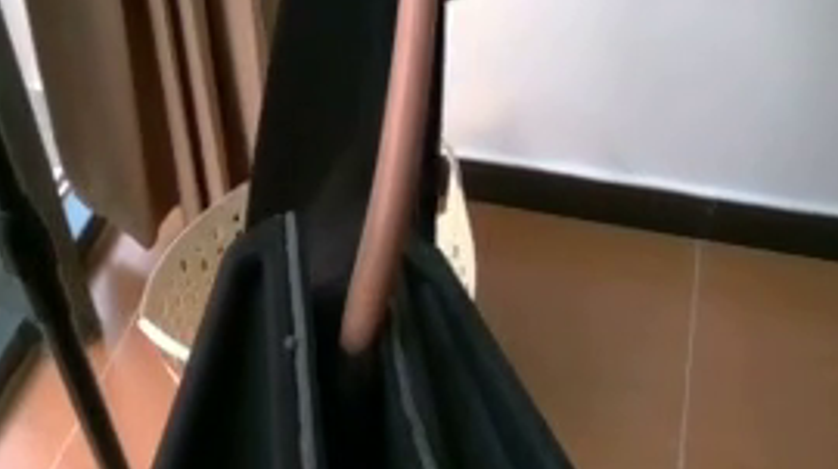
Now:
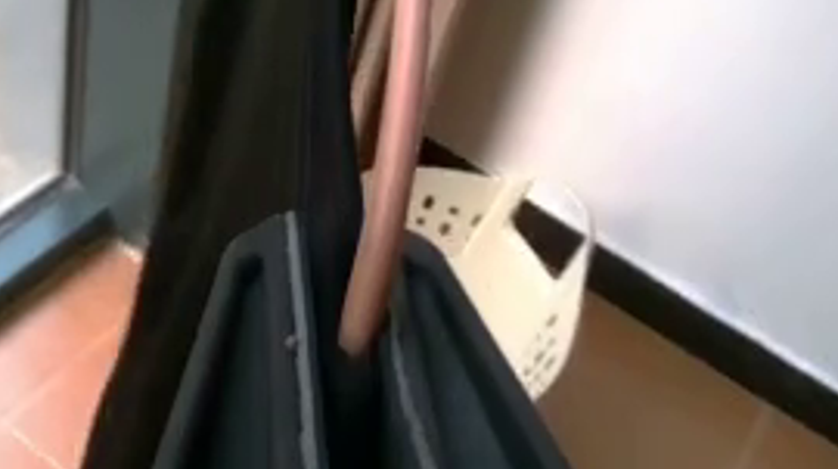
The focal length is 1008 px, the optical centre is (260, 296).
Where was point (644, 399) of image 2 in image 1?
[584, 283]
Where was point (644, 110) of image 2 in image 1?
[465, 28]
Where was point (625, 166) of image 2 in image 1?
[473, 84]
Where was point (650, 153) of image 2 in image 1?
[489, 64]
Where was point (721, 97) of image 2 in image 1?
out of view
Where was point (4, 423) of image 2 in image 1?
out of view
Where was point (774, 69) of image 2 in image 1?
out of view
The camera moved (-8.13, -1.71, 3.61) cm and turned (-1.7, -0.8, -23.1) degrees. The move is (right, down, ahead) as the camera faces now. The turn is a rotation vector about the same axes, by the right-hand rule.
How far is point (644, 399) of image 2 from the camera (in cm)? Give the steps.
Match in image 1: (584, 283)
Lens distortion: small
Without the rotation = (584, 283) rotated by (1.7, 0.8, 23.1) degrees = (584, 385)
Shift in x = 584 - 644 = -60 px
Pixels from centre = 584 - 260 = 324 px
Depth = (focal length * move right - pixels from centre * move ahead) / shift = (1008 * (-8.13) - 324 * 3.61) / (-60) = (-8195.04 - 1169.64) / (-60) = -9364.68 / (-60) = 156.1 cm
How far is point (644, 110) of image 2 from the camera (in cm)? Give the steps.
Match in image 1: (465, 28)
Lens distortion: small
Without the rotation = (465, 28) rotated by (1.7, 0.8, 23.1) degrees = (577, 102)
Shift in x = 577 - 644 = -67 px
Pixels from centre = 577 - 260 = 317 px
Depth = (focal length * move right - pixels from centre * move ahead) / shift = (1008 * (-8.13) - 317 * 3.61) / (-67) = (-8195.04 - 1144.37) / (-67) = -9339.41 / (-67) = 139.4 cm
